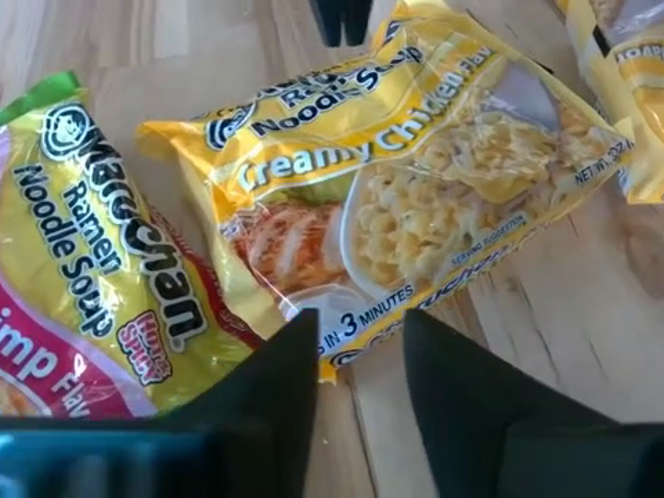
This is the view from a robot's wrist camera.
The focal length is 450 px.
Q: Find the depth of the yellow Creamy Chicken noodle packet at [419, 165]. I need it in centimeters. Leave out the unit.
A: 13.4
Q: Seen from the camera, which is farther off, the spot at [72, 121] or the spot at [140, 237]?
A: spot at [72, 121]
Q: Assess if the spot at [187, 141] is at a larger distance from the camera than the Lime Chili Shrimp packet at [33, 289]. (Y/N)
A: Y
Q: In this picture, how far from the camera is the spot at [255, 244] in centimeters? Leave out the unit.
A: 12.7
